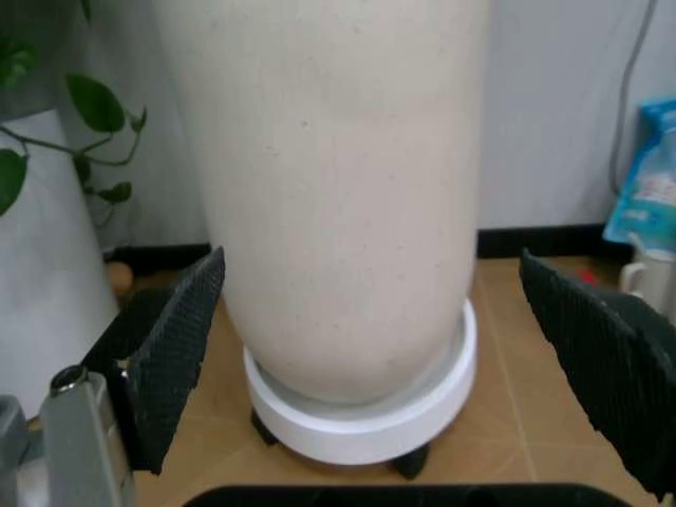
Of the pair the spot at pixel column 639, row 71 and the round white pot at column 338, row 190, the one farther out is the spot at pixel column 639, row 71.
Of the spot at pixel column 173, row 134 and the spot at pixel column 669, row 227, the more distant from the viewpoint is the spot at pixel column 173, row 134.
Depth-wise, of the spot at pixel column 149, row 74 and the spot at pixel column 470, row 89, the nearer is the spot at pixel column 470, row 89.
